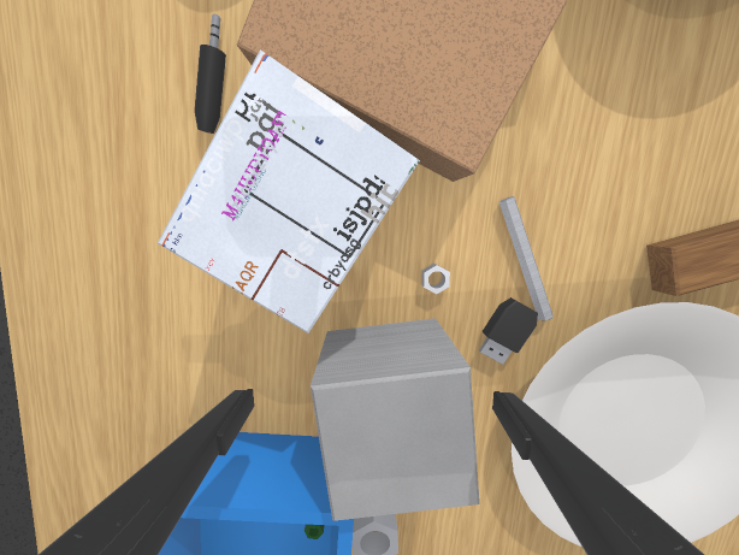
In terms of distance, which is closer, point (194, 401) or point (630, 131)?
point (630, 131)

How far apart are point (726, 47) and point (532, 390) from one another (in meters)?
0.18

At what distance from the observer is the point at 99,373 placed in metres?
0.17

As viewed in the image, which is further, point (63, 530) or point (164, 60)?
point (63, 530)

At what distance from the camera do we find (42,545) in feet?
0.63

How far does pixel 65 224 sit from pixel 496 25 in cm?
21.1

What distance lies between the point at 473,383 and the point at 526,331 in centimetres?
4.1

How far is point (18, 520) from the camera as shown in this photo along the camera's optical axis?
1256 millimetres

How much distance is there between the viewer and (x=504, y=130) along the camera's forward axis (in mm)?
152

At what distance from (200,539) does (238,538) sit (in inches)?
0.89

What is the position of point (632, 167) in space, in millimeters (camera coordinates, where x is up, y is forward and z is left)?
(53, 156, -129)

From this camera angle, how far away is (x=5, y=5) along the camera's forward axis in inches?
5.42

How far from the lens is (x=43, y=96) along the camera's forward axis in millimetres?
145

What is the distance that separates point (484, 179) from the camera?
0.16 m

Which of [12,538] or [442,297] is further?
[12,538]

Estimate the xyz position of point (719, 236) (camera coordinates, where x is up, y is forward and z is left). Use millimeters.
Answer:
(19, 148, -162)

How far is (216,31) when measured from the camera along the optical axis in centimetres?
13.6
